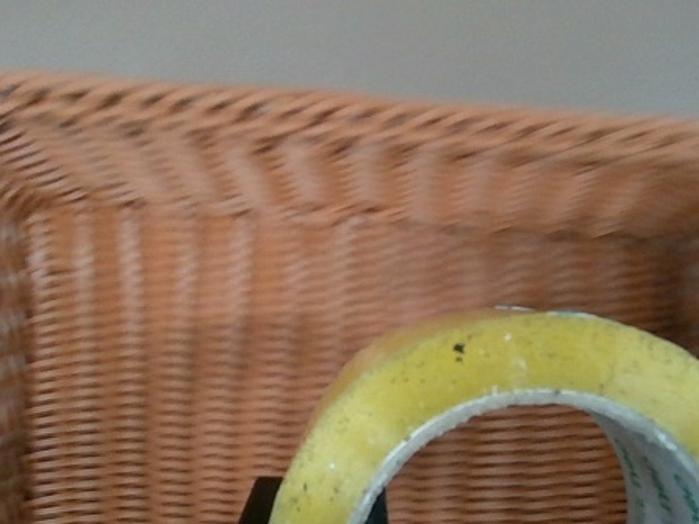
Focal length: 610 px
- Locate the basket with one point.
= column 149, row 254
- Camera-to-tape at column 524, row 357 range? I need it in m. Digits only.
= 0.118
